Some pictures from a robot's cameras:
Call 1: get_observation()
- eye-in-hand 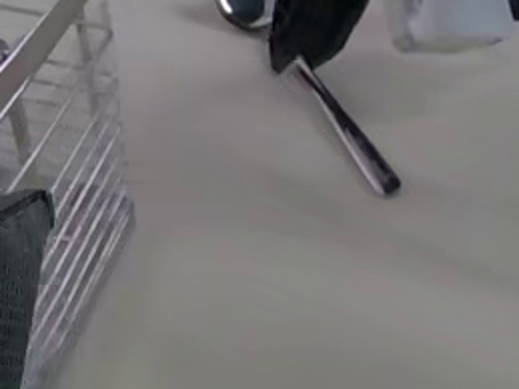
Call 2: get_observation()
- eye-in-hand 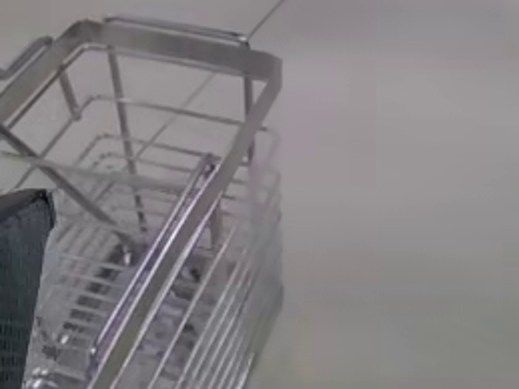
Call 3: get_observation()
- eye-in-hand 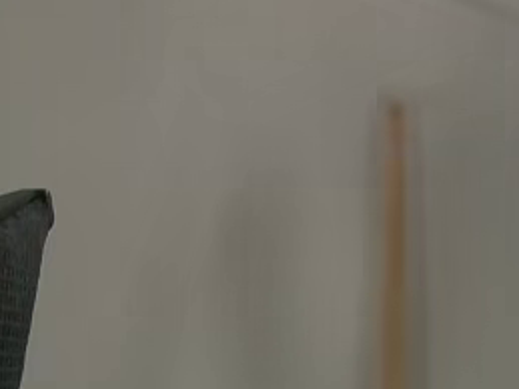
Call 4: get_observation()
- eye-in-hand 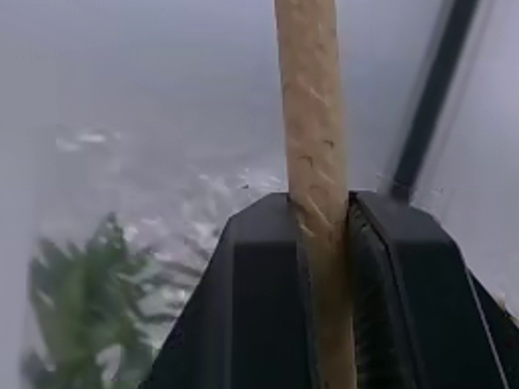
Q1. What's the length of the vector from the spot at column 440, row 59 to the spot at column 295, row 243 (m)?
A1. 0.749

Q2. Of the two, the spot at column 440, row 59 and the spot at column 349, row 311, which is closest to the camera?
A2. spot at column 349, row 311

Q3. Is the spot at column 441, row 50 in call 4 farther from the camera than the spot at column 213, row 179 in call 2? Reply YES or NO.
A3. YES

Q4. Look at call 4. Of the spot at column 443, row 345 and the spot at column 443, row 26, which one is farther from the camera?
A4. spot at column 443, row 26

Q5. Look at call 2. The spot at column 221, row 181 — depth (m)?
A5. 0.226

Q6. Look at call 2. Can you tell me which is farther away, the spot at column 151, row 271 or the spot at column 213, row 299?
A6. spot at column 213, row 299

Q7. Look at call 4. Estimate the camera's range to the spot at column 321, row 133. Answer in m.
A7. 0.095

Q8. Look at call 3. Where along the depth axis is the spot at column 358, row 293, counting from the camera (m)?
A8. 0.184

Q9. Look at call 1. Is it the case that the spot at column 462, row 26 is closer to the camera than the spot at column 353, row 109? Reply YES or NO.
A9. YES

